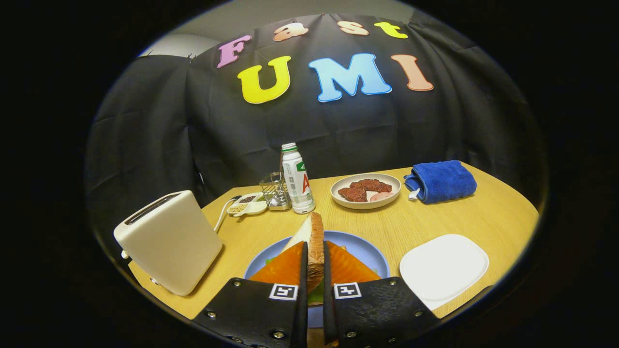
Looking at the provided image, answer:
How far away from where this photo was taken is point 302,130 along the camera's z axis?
0.71m

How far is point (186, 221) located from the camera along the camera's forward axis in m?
0.21

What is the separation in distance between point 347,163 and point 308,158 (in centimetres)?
18.3

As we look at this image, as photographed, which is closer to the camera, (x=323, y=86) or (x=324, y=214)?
(x=324, y=214)

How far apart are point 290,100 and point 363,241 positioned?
739 millimetres

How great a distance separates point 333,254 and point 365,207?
0.28 m

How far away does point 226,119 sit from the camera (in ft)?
2.38

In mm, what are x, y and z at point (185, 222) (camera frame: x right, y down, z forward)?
(-229, 86, 204)

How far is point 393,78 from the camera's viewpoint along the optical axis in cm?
54.3

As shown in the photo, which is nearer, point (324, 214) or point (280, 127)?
point (324, 214)

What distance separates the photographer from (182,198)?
21.1cm

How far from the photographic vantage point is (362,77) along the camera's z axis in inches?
22.53

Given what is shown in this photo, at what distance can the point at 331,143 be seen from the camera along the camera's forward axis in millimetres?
703

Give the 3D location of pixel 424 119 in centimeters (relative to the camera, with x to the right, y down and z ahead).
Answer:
(54.8, -34.4, 58.4)

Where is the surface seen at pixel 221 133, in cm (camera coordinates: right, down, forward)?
(-52.0, -30.2, 75.1)

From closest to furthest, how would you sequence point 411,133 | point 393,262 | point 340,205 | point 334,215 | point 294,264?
point 294,264
point 393,262
point 334,215
point 340,205
point 411,133

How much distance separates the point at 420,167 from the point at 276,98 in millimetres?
719

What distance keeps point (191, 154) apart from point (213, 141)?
0.761 feet

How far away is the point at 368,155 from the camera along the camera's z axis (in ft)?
2.27

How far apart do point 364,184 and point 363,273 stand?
1.379 ft

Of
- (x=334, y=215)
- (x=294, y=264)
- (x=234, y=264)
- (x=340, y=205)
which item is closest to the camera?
(x=294, y=264)

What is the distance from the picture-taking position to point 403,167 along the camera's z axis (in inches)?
26.86

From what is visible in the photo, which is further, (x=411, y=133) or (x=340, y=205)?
(x=411, y=133)
